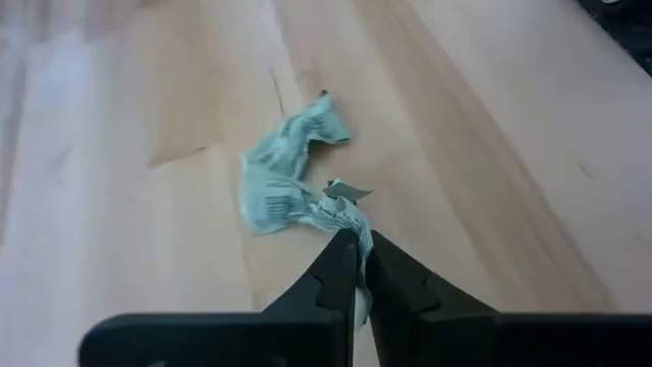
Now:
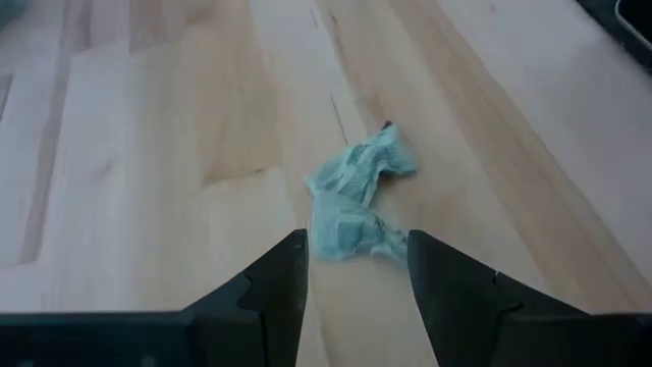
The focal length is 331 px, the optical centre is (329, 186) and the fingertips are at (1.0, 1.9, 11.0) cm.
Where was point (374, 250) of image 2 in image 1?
[301, 220]
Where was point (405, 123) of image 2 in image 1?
[343, 92]
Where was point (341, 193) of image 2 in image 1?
[275, 166]
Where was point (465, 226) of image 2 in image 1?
[394, 193]
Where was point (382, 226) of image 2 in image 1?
[307, 197]
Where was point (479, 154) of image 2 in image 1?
[414, 118]
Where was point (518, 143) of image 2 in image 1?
[454, 105]
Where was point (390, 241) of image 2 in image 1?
[312, 211]
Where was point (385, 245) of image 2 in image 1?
[309, 215]
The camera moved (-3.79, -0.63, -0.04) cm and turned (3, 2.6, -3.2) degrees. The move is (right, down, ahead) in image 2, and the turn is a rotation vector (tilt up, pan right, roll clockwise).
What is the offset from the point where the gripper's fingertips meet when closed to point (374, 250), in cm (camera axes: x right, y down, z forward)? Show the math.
Same point in image 1: (301, 220)
Lens distortion: small
Corrected for the turn = (301, 220) rotated by (-3, -2.6, 3.2) degrees = (283, 236)
Parallax in x = 283 − 374 = -91 px
Pixels from centre = 283 − 329 = -46 px
Depth = (focal length × move right − pixels from centre × move ahead) / parallax = (331 × (-3.79) − (-46) × (-0.04)) / (-91) = (-1254.49 − 1.84) / (-91) = -1256.33 / (-91) = 13.8 cm
Right of the camera = (x − centre x) × depth / focal length = (374 − 329) × 13.8 / 331 = 1.9 cm
Down from the camera = (y − centre y) × depth / focal length = (250 − 186) × 13.8 / 331 = 2.7 cm
From the fingertips = (right, down, depth) − fingertips = (1.9, 2.7, 13.8) − (1.0, 1.9, 11.0) = (0.9, 0.8, 2.8) cm
If I closed now, would that point be between the fingertips? no
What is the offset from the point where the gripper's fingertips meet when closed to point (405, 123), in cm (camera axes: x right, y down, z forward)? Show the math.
Same point in image 1: (343, 92)
Lens distortion: small
Corrected for the turn = (343, 92) rotated by (-3, -2.6, 3.2) degrees = (333, 111)
Parallax in x = 333 − 405 = -72 px
Pixels from centre = 333 − 329 = 4 px
Depth = (focal length × move right − pixels from centre × move ahead) / parallax = (331 × (-3.79) − 4 × (-0.04)) / (-72) = (-1254.49 − (-0.16)) / (-72) = -1254.33 / (-72) = 17.4 cm
Right of the camera = (x − centre x) × depth / focal length = (405 − 329) × 17.4 / 331 = 4.0 cm
Down from the camera = (y − centre y) × depth / focal length = (123 − 186) × 17.4 / 331 = -3.3 cm
From the fingertips = (right, down, depth) − fingertips = (4.0, -3.3, 17.4) − (1.0, 1.9, 11.0) = (3.0, -5.2, 6.4) cm
If I closed now, would that point be between the fingertips? no
